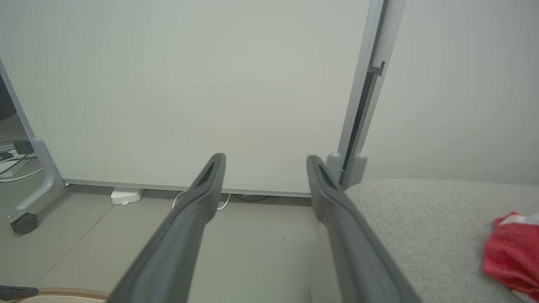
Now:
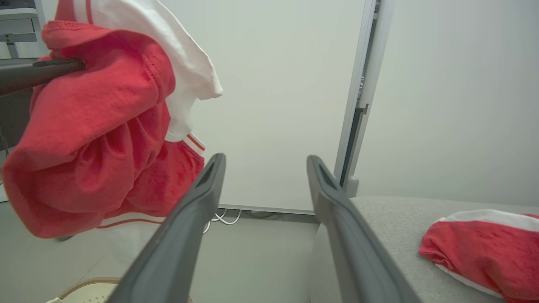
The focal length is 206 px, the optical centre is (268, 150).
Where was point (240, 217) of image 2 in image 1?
[229, 201]
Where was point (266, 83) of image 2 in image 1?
[254, 35]
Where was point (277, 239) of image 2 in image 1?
[272, 226]
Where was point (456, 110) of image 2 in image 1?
[490, 71]
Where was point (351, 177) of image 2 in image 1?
[358, 155]
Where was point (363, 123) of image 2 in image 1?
[377, 86]
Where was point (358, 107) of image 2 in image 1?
[370, 68]
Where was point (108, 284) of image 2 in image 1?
[57, 295]
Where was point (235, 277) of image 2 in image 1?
[223, 272]
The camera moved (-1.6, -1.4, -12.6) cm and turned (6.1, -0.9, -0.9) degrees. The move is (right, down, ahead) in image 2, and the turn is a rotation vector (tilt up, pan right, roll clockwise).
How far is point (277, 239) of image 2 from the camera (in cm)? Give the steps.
Same point in image 1: (272, 226)
Lens distortion: small
With the camera's turn undone = (272, 226) rotated by (-6.1, 0.9, 0.9) degrees = (274, 252)
Parallax in y = 252 - 239 = 13 px
Pixels from centre = 252 - 150 = 102 px
Depth = (focal length × move down - pixels from centre × move ahead) / parallax = (206 × (-1.4) - 102 × (-12.6)) / 13 = (-288.4 - (-1285.2)) / 13 = 996.8 / 13 = 76.7 cm
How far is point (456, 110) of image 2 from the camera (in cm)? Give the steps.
Same point in image 1: (490, 71)
Lens distortion: too large to triangulate
Depth by eye ≈ 62.2 cm
